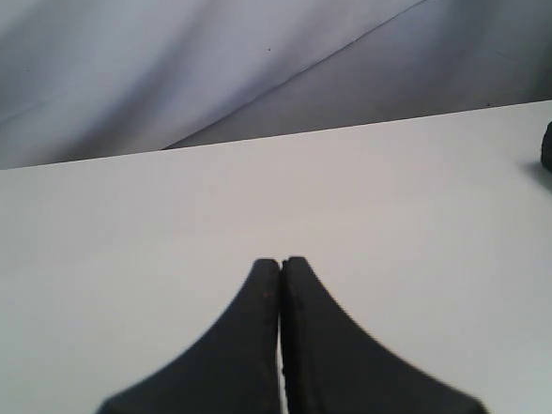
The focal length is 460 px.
The scene depth at point (318,104) is 99.9 cm.
Given point (95,93) and point (433,303), the farther one from the lens is point (95,93).
The estimated depth of point (200,192) from the camera is 56.6 cm.
Point (212,161) lies at roughly 64.3 cm from the camera.
From the viewpoint of this photo, point (309,230) is 48.4 cm away.
The depth of point (314,146) is 65.8 cm.
In the real scene, point (314,146) and point (95,93) are separated by 48.4 cm, point to point.
